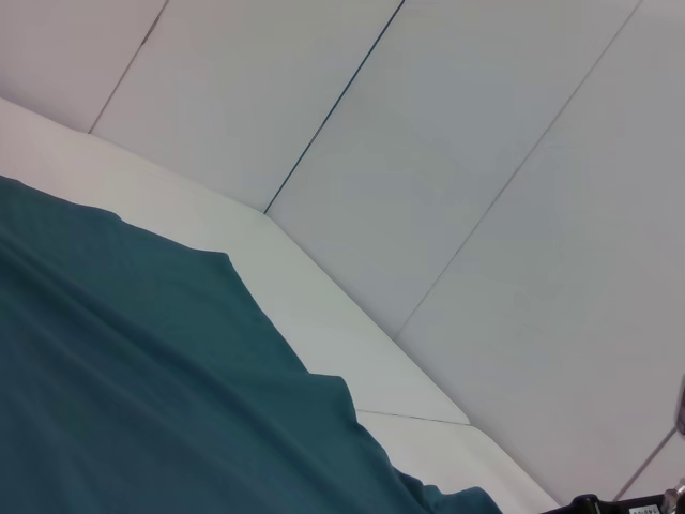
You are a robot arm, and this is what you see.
range to the spot at pixel (653, 405) (centimeters): 79
farther from lens, the spot at pixel (193, 275) or the spot at pixel (380, 65): spot at pixel (380, 65)
lens-to-spot at pixel (31, 66) distance (centimeters): 84
the spot at pixel (380, 65) → the spot at pixel (228, 375) length (centimeters): 75
the spot at pixel (672, 169) camera distance (centimeters): 83
depth to the spot at pixel (228, 375) (centimeters): 53
the spot at pixel (379, 427) range from camera (centimeters): 67
